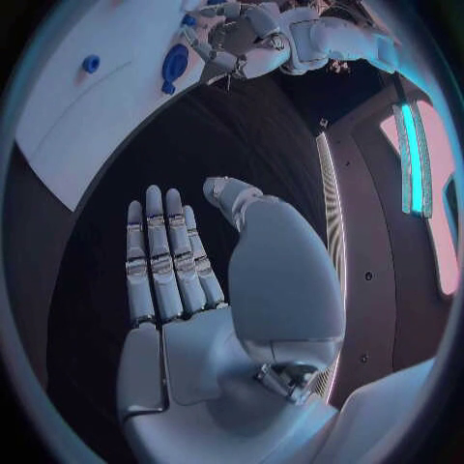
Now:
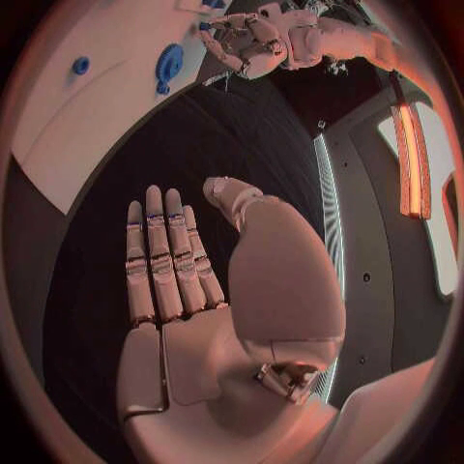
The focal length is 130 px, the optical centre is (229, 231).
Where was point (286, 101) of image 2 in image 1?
[288, 101]
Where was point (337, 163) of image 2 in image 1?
[340, 162]
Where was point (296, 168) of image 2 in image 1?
[298, 167]
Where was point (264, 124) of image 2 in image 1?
[266, 123]
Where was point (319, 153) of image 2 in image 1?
[321, 151]
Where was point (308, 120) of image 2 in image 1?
[310, 119]
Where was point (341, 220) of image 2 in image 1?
[343, 218]
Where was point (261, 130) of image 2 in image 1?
[263, 129]
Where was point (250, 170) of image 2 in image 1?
[253, 170]
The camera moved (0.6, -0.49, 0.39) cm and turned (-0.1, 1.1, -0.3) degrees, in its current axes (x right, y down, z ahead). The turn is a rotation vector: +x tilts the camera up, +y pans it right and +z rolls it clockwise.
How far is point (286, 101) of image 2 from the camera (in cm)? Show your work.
In image 1: (288, 101)
Lens distortion: too large to triangulate
Estimated depth ≈ 166.4 cm
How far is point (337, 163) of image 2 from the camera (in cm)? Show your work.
In image 1: (340, 162)
Lens distortion: too large to triangulate
Estimated depth ≈ 158.0 cm
